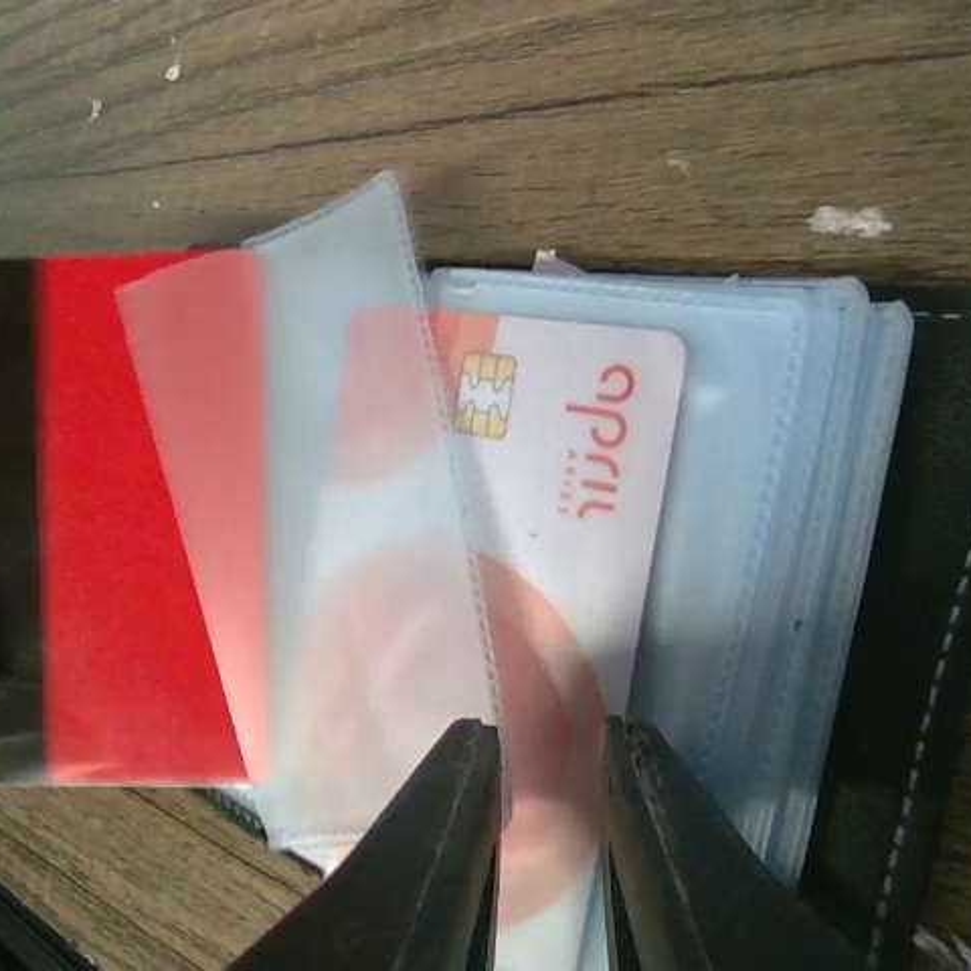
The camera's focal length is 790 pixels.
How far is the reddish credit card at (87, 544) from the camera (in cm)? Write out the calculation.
Real size: about 8.5 cm
Edge pixels: (78, 257), (96, 782)
Apparent size = sqrt((96 - 78)^2 + (782 - 257)^2) = 525 px
Depth = focal length * real size / apparent size = 790 * 8.5 / 525 = 12.8 cm
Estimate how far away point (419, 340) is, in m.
0.109
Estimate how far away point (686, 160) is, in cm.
10.7
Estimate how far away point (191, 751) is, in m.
0.122
